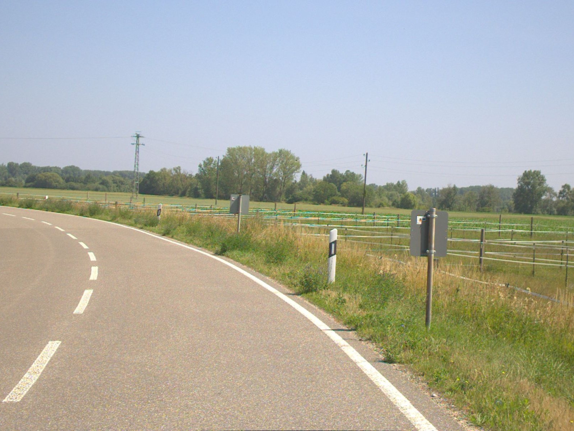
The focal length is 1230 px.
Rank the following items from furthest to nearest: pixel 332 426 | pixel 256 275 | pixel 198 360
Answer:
pixel 256 275 → pixel 198 360 → pixel 332 426

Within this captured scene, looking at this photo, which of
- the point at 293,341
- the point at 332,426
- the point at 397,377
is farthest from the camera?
the point at 293,341

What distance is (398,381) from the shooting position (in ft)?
32.8

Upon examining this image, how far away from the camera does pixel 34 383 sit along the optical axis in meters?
9.93

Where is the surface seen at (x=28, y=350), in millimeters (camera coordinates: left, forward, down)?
(2520, 12000, 1305)

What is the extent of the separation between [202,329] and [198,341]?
1116mm

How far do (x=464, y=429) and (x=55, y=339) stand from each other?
596 cm

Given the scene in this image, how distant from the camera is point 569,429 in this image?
7980 mm

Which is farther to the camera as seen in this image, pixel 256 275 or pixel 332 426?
pixel 256 275

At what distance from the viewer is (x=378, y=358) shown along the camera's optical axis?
11.4 metres

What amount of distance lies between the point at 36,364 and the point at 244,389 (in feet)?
7.71

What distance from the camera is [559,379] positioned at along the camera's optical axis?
1015cm

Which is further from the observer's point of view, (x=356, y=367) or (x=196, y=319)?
(x=196, y=319)

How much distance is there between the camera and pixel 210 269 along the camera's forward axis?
77.5 ft

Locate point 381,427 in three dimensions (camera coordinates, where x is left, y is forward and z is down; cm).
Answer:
(-61, 800, 137)

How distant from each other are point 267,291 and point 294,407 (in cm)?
1006

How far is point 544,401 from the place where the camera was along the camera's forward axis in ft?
29.1

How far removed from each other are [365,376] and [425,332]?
2976 millimetres

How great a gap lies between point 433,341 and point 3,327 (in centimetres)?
502

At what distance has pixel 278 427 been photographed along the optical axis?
26.3 feet

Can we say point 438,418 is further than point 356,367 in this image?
No

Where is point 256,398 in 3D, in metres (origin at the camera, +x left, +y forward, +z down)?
(0.23, 9.23, 1.36)

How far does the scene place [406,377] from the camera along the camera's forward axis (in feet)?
33.4
